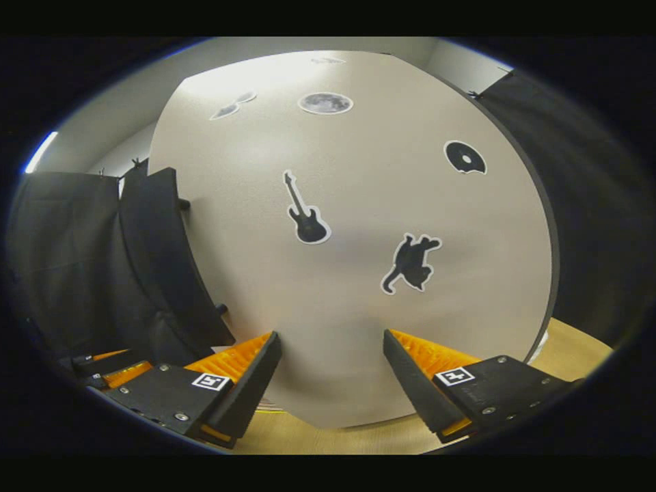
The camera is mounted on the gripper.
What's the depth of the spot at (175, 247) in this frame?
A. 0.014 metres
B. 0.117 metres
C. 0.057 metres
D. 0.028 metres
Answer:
B
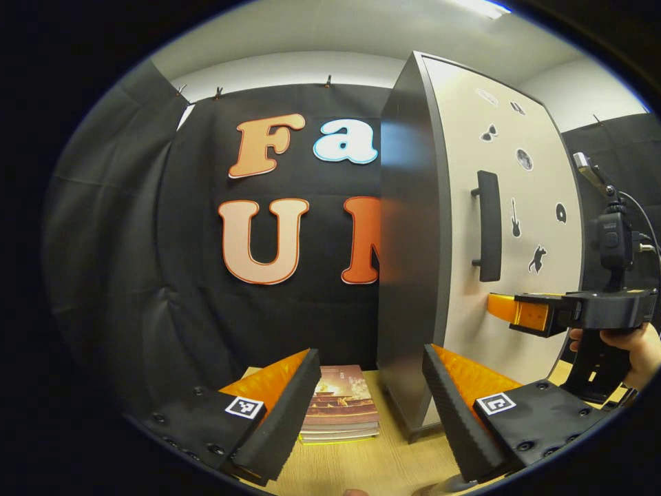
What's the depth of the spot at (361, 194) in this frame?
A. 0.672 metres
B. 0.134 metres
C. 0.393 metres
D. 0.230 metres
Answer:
A
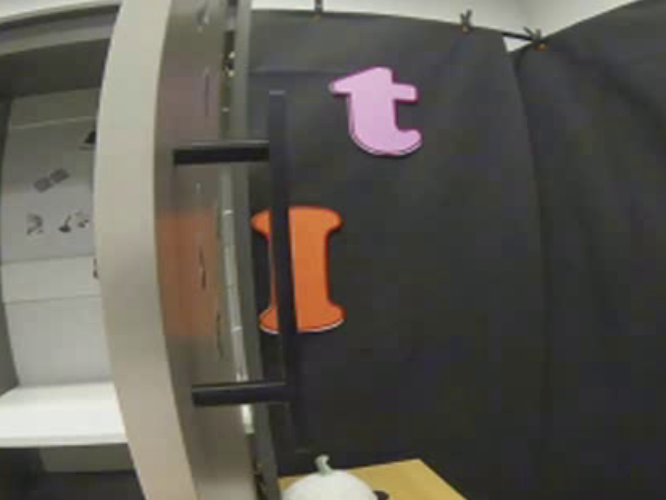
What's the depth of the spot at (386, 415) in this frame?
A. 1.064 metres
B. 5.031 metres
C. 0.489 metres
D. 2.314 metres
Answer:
A
